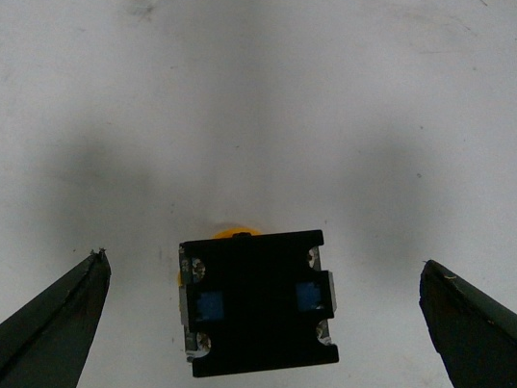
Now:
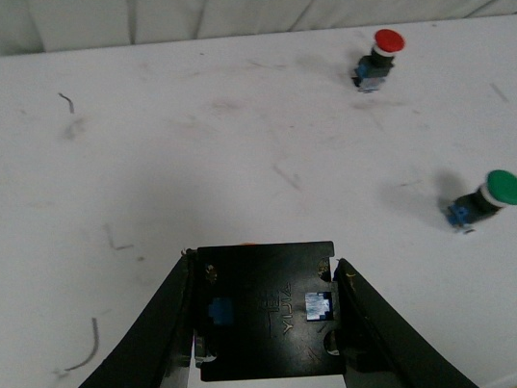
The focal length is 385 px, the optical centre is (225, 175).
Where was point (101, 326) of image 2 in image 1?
out of view
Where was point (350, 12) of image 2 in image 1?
out of view
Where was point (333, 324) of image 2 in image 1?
on the gripper
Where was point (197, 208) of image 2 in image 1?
[418, 231]
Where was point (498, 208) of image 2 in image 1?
out of view
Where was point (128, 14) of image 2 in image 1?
out of view
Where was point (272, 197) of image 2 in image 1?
out of view
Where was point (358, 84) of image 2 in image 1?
out of view
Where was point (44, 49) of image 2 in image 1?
out of view
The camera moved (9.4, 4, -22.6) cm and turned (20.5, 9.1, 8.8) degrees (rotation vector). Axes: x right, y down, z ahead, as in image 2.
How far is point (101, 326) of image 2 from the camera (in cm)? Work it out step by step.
Match in image 1: out of view, so can't triangulate
Depth by eye ~ 31.8 cm
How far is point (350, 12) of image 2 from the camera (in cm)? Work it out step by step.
Match in image 1: out of view, so can't triangulate
Depth by eye ~ 54.5 cm
